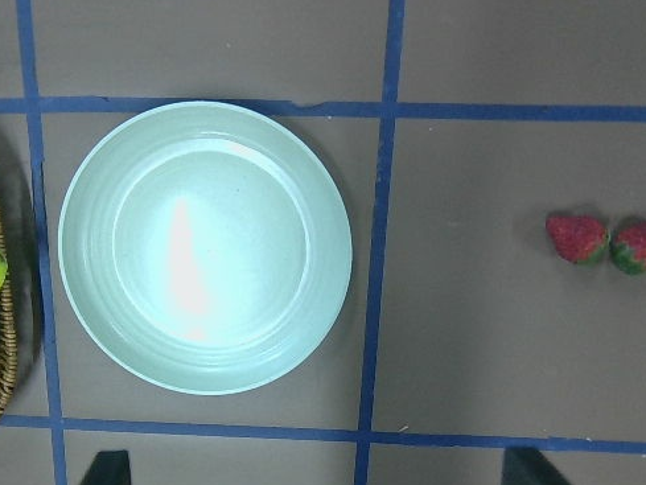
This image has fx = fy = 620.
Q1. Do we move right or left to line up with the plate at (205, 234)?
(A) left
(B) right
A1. (A)

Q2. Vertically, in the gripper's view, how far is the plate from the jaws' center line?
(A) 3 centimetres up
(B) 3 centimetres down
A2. (A)

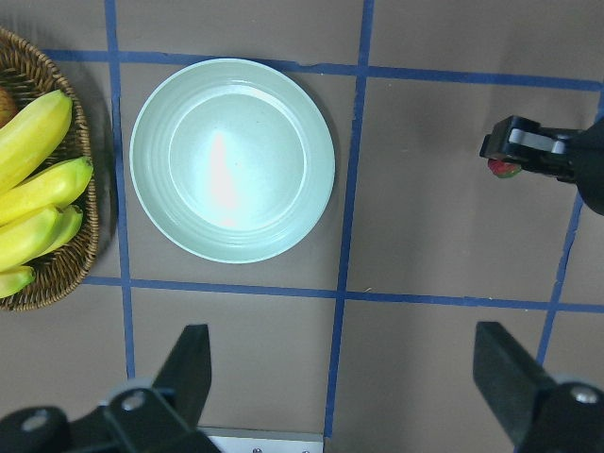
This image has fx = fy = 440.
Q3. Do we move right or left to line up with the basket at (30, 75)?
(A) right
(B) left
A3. (B)

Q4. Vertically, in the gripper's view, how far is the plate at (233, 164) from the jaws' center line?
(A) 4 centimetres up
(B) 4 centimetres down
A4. (A)

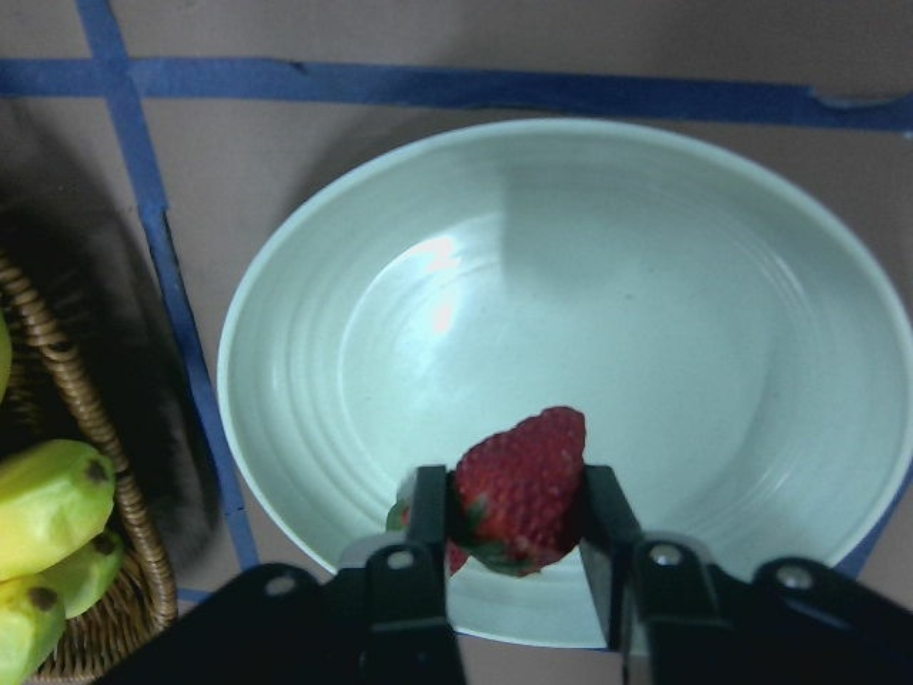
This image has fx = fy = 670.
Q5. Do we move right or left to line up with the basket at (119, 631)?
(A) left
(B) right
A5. (A)

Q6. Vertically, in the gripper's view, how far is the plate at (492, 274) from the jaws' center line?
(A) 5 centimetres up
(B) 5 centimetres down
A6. (A)

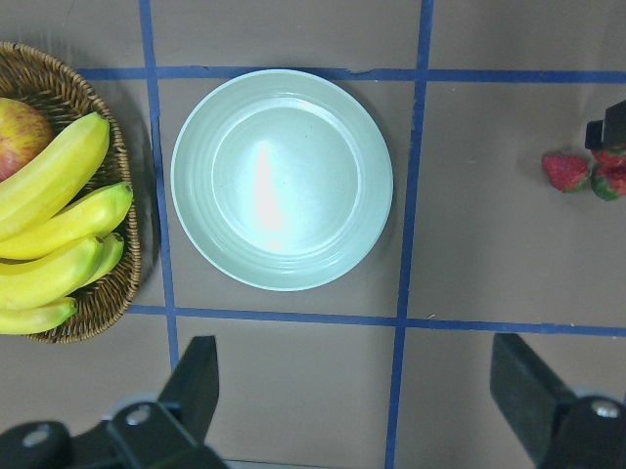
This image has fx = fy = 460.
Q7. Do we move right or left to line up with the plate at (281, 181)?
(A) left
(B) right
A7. (A)

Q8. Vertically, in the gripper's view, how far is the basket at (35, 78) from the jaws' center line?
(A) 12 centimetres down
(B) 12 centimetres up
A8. (B)

